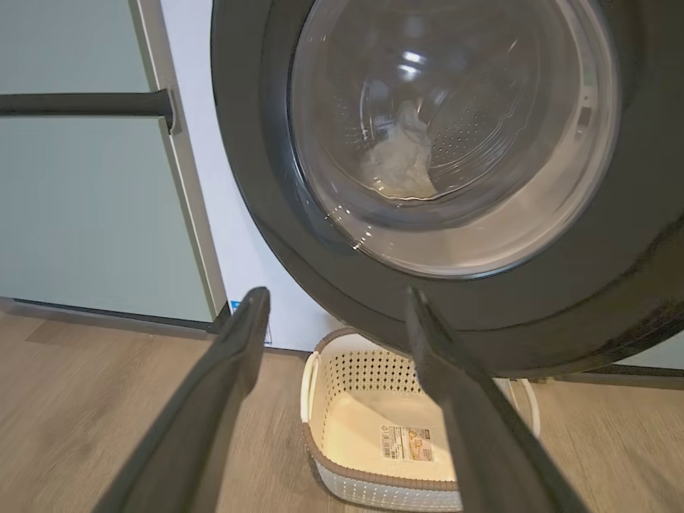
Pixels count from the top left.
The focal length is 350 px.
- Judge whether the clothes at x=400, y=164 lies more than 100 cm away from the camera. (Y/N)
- N
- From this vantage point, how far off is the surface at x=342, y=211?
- 49 cm
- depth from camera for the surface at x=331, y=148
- 46 cm
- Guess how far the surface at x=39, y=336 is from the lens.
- 82 cm
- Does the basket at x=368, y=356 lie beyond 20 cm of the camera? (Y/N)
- Y
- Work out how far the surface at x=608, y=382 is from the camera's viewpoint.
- 67 cm
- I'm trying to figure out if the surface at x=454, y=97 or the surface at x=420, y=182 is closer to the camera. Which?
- The surface at x=454, y=97
